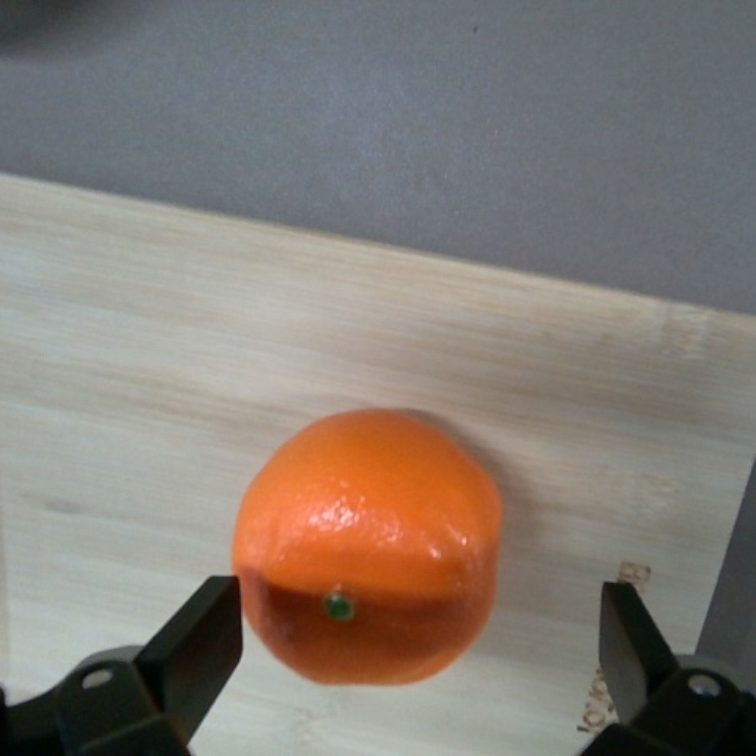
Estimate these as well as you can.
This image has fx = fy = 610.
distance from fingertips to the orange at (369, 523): 3.4 centimeters.
